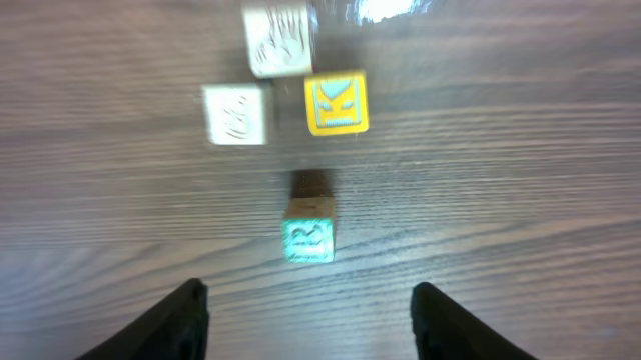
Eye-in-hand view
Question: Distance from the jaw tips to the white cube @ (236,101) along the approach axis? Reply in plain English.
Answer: In the gripper's forward direction, the gap from the tips to the white cube @ (236,101) measures 9.8 centimeters.

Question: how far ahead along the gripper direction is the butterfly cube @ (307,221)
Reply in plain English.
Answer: Moving straight along its axis, the tool tip reaches the level of the butterfly cube @ (307,221) after 8.8 centimeters.

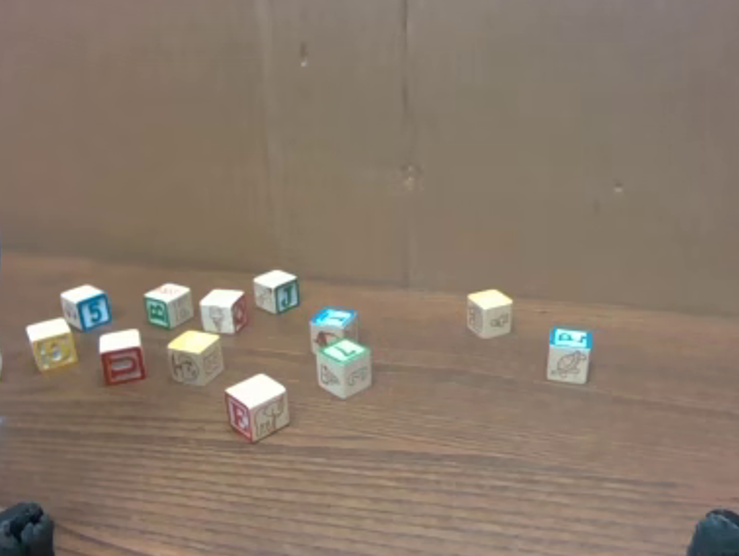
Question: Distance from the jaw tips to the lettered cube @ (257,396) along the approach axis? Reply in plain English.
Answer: In the gripper's forward direction, the gap from the tips to the lettered cube @ (257,396) measures 28.6 centimeters.

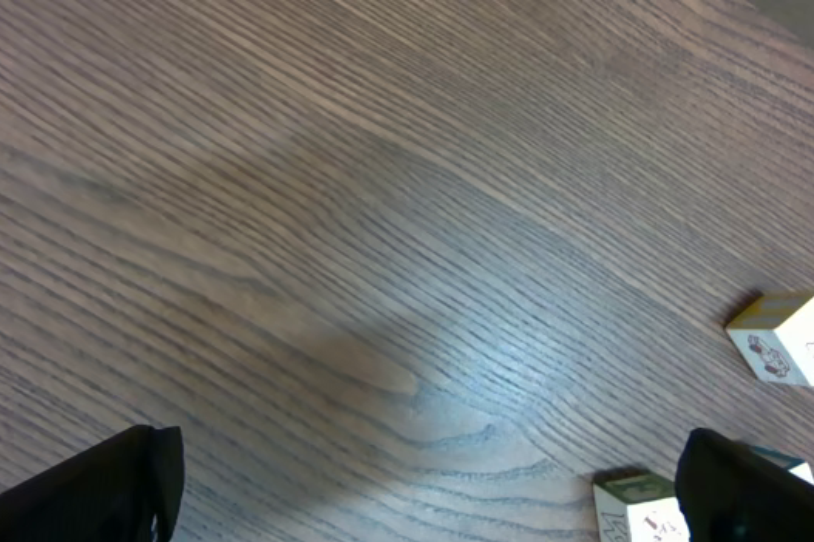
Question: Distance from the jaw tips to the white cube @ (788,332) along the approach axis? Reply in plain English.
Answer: In the gripper's forward direction, the gap from the tips to the white cube @ (788,332) measures 11.0 centimeters.

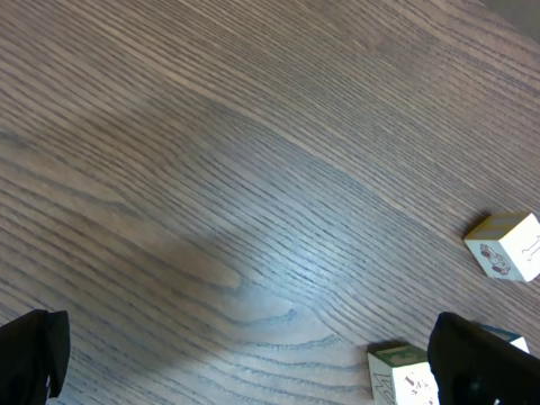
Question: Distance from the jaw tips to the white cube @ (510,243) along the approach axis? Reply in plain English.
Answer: In the gripper's forward direction, the gap from the tips to the white cube @ (510,243) measures 11.0 centimeters.

